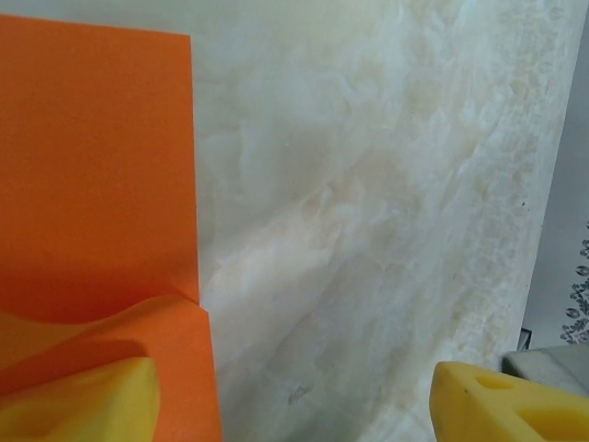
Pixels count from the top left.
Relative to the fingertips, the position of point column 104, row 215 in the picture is higher.
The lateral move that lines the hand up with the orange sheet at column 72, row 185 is 0.04 meters to the left.
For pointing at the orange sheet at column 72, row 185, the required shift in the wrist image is up.
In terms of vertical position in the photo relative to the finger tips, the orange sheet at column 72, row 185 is further up.
